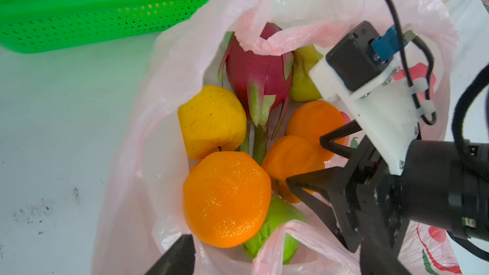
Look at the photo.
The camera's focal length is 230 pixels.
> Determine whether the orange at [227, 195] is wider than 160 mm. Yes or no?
No.
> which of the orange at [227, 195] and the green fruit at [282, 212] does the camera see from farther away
green fruit
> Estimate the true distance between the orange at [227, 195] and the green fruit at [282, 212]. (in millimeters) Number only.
74
